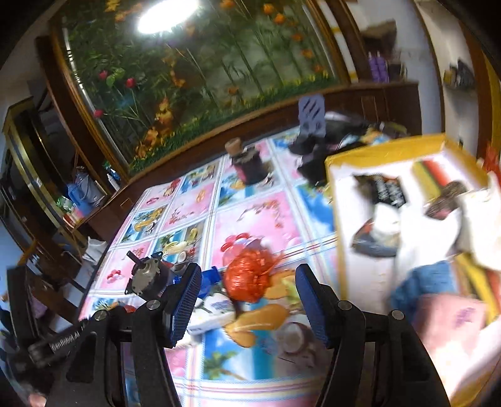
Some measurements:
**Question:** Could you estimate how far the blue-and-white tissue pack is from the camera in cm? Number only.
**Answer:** 17.0

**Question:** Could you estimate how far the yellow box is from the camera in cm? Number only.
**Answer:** 22.2

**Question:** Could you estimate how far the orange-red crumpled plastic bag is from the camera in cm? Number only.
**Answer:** 18.9

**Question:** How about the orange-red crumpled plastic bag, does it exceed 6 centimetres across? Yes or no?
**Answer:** No.

